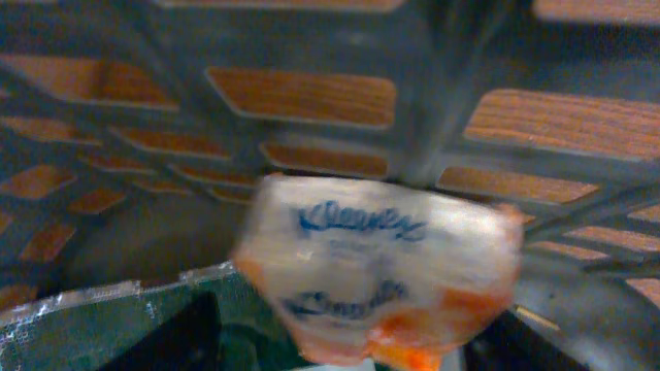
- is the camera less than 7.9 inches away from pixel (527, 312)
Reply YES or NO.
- YES
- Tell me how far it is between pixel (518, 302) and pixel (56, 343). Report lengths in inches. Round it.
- 7 inches
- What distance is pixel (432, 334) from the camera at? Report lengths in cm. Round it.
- 8 centimetres
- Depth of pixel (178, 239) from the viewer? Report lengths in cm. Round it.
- 13 centimetres
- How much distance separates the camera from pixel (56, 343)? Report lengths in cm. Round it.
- 12 centimetres
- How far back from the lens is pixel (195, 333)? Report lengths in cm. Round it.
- 8 centimetres
